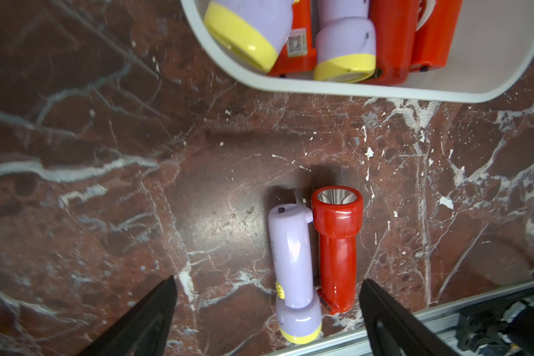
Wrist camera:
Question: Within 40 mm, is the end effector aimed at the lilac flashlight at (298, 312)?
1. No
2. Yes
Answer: 1.

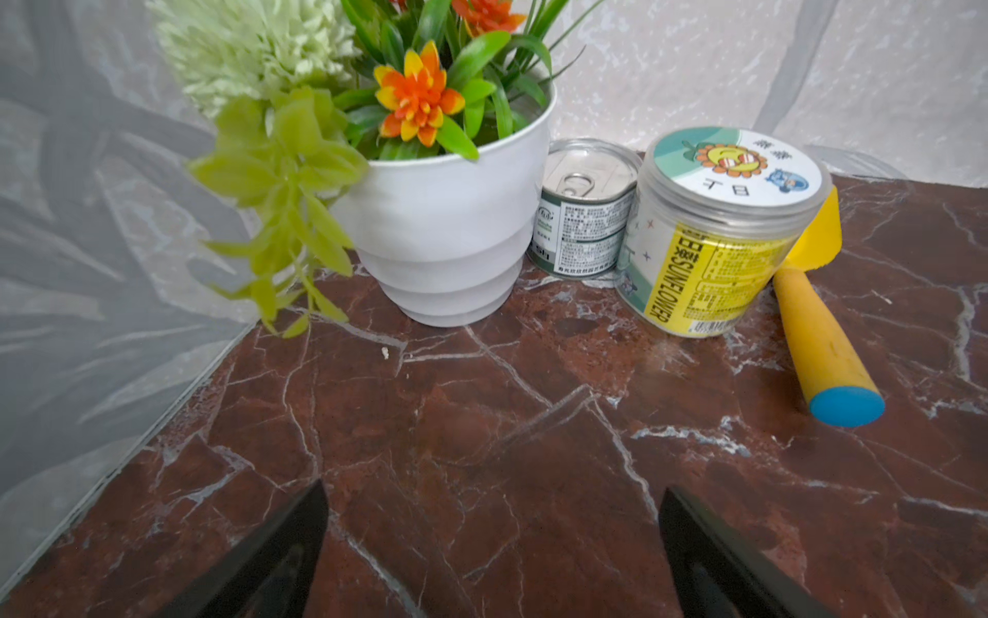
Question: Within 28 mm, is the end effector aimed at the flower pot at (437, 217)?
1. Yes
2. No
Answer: 2.

